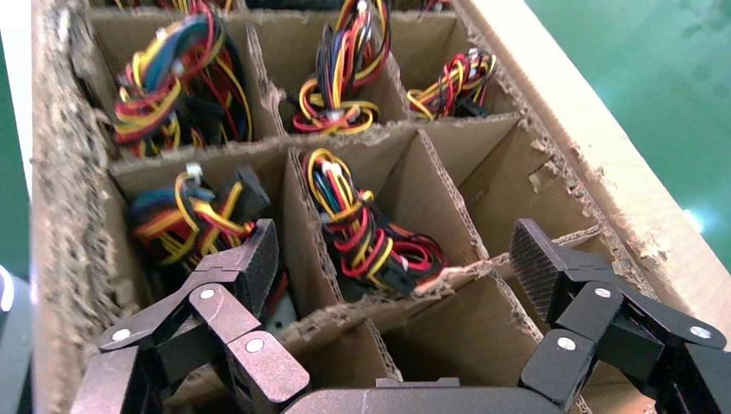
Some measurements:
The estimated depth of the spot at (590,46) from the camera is 2.08 meters.
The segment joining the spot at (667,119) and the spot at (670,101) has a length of 0.18 meters.
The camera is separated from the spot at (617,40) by 2.21 meters.
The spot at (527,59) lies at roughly 0.32 meters from the camera.
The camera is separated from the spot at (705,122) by 2.04 meters.
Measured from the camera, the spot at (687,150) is 1.86 meters away.
